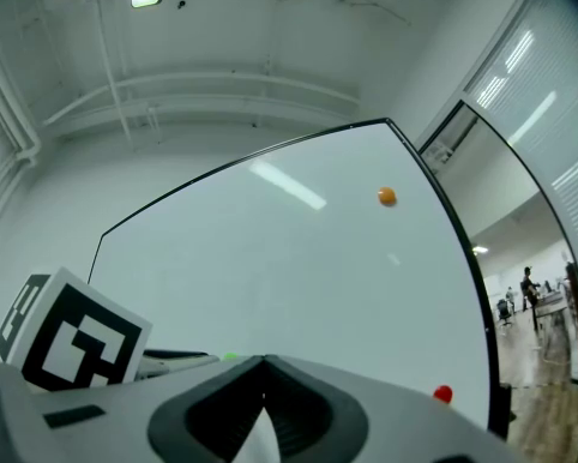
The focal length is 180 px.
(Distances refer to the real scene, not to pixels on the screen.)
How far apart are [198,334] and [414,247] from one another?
0.384 metres

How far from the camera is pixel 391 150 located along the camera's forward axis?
35.4 centimetres

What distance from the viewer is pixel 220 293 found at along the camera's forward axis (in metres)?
0.293

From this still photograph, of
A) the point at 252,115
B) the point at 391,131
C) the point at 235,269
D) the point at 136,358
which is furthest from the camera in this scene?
the point at 252,115

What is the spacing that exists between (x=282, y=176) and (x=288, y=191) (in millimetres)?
47

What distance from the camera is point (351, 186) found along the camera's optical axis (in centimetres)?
33.3

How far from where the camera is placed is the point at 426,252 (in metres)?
0.241

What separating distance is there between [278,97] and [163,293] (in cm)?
218.3

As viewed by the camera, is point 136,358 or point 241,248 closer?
point 136,358

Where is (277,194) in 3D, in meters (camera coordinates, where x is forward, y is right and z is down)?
(0.370, -0.022, -0.075)

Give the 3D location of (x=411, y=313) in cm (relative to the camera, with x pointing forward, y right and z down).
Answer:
(20.6, 16.9, 10.3)

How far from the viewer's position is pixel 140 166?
1.266 meters

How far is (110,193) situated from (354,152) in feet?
5.552

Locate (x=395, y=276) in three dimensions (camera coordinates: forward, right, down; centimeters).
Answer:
(23.7, 15.3, 5.9)

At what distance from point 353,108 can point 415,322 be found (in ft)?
7.972

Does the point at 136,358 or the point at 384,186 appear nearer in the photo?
the point at 136,358

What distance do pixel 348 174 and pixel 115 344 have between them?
1.294 ft

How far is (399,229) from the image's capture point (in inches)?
10.62

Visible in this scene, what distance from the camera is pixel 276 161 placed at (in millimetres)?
426

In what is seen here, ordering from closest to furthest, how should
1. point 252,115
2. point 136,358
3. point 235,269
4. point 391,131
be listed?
1. point 136,358
2. point 235,269
3. point 391,131
4. point 252,115

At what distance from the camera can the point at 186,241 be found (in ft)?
1.244

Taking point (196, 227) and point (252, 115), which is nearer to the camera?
point (196, 227)

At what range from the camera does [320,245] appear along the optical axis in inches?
11.46
